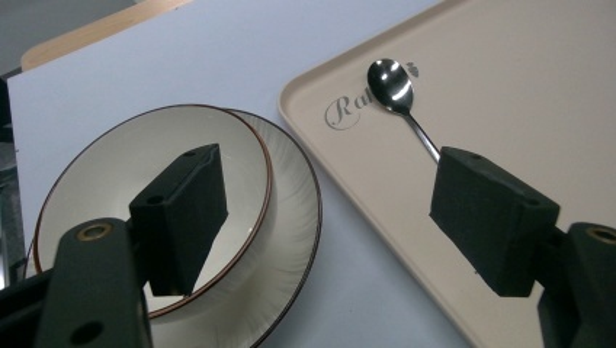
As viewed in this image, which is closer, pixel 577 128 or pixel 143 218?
pixel 143 218

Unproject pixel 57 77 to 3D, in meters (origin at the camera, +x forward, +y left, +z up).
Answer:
(0.338, 0.271, 0.105)

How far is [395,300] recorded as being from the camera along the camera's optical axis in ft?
0.592

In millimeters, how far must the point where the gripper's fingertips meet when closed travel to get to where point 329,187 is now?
121

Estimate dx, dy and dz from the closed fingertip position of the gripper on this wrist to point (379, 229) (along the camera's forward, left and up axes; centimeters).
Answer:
(8.7, -3.9, -3.9)

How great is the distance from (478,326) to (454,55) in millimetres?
226

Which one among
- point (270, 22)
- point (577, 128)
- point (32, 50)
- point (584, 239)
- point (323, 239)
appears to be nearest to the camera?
point (584, 239)

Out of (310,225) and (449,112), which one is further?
(449,112)

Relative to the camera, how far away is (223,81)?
305 mm

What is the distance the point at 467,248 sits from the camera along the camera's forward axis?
9.0 centimetres

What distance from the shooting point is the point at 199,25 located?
365mm

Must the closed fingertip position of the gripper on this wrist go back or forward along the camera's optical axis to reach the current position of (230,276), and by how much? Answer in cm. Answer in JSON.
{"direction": "forward", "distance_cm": 2.1}

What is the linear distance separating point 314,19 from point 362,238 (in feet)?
0.843

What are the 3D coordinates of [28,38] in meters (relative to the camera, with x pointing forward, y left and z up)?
(1.410, 1.258, 0.612)

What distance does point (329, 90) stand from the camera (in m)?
0.277

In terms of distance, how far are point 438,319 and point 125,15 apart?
0.525 metres

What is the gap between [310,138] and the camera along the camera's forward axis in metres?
0.250

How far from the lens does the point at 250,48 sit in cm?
33.0

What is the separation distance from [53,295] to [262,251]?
0.096 meters

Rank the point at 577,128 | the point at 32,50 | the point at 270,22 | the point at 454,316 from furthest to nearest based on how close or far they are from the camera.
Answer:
the point at 32,50, the point at 270,22, the point at 577,128, the point at 454,316

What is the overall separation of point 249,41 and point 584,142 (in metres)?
0.308

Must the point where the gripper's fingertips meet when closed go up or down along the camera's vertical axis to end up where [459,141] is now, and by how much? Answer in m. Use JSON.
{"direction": "up", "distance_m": 0.020}

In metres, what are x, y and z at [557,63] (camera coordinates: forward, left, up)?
(0.266, -0.211, 0.095)

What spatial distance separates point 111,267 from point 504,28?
0.362m

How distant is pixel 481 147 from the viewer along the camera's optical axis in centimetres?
22.8

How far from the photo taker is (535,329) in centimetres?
16.4
